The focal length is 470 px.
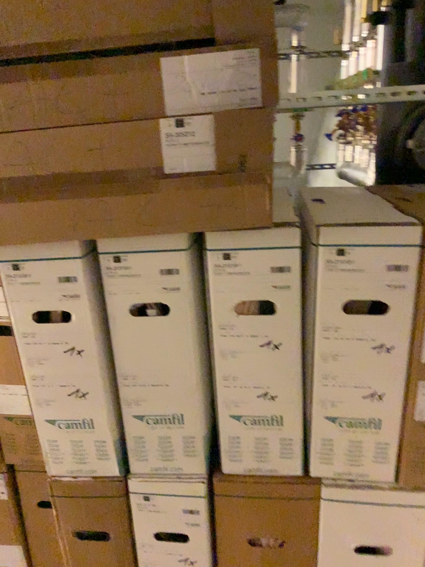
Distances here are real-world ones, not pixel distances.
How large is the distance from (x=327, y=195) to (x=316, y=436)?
0.58 m

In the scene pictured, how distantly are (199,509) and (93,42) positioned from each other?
3.50 ft

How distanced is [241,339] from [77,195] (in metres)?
0.46

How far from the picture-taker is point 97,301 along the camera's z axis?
3.45ft

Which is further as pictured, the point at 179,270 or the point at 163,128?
the point at 179,270

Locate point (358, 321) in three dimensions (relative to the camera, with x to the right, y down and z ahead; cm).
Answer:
(31, 9, 101)

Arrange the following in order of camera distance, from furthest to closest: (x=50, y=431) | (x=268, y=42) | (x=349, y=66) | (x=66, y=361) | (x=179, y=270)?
(x=349, y=66)
(x=50, y=431)
(x=66, y=361)
(x=179, y=270)
(x=268, y=42)

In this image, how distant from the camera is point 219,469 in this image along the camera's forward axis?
1.20m

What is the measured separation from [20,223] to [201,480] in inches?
29.1

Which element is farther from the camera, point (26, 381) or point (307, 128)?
point (307, 128)

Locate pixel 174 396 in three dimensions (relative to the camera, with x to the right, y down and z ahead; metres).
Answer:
(-0.09, 0.28, 1.11)

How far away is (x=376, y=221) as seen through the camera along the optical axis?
38.8 inches

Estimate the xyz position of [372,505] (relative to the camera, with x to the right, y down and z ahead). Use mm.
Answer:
(375, 533, 1103)

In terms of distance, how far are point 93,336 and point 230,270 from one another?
0.35 m

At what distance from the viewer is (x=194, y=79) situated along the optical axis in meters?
0.85

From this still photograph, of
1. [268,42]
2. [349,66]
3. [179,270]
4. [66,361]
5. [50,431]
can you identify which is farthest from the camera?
[349,66]

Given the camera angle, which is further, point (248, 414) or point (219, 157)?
point (248, 414)

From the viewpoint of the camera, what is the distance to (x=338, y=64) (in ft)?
10.2

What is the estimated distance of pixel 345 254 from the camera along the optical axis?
0.97 metres

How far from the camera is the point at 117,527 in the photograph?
4.02ft

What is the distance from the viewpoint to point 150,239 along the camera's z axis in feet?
3.18

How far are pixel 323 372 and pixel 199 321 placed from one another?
30 centimetres

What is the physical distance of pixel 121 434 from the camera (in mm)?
1165
